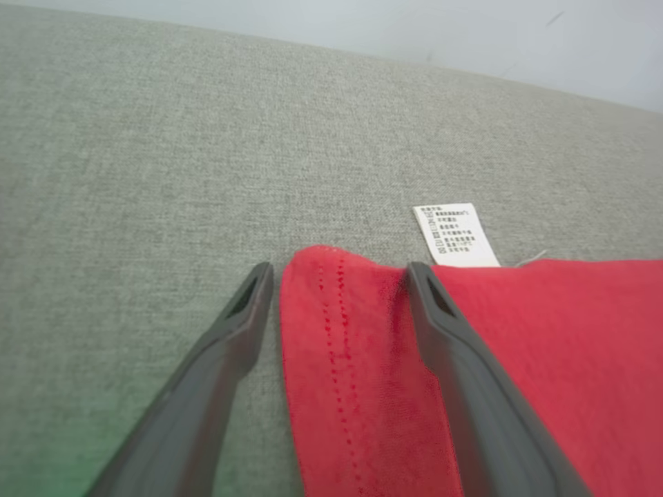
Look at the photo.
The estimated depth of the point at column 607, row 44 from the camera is 0.362 m.
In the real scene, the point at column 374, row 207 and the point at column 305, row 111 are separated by 0.054 m, point to point.
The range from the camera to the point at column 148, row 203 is 0.097 m.
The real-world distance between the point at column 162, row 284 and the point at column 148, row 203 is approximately 0.026 m.
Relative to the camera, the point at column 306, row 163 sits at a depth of 0.119 m.
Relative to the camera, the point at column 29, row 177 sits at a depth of 0.094 m.
